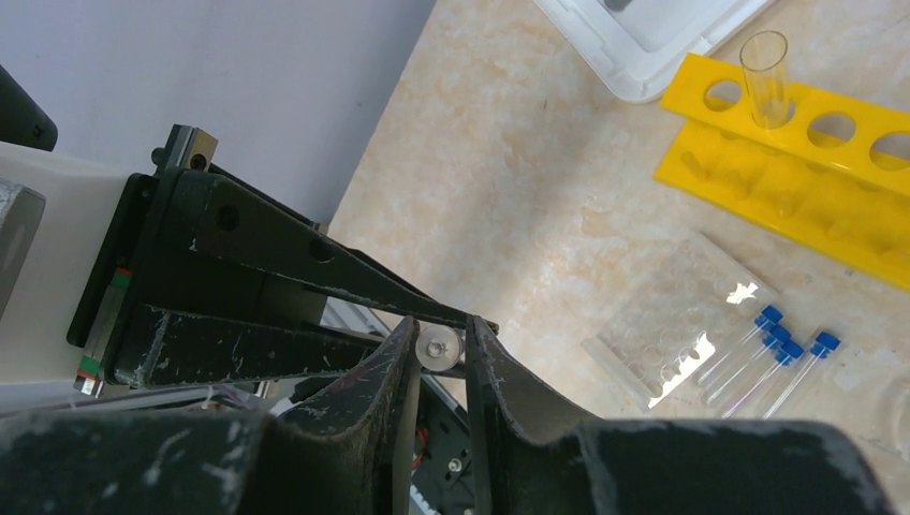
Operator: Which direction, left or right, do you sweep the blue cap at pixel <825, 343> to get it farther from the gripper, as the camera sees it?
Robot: right
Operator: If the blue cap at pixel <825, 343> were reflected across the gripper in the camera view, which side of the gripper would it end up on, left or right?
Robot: left
